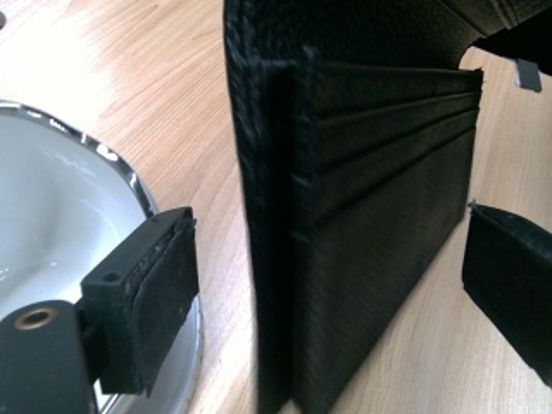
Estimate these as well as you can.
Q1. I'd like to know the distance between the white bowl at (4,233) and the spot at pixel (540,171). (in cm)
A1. Straight line: 35.6 cm.

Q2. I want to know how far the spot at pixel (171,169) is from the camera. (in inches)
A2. Looks like 10.0 in.

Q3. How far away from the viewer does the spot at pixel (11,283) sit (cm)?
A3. Roughly 18.5 cm from the viewpoint.

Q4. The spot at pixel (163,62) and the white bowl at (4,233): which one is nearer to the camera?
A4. The closer one is the white bowl at (4,233).

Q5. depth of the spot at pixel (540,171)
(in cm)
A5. Roughly 28.8 cm from the viewpoint.

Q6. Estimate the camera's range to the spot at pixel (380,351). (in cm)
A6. It's about 20.2 cm away.

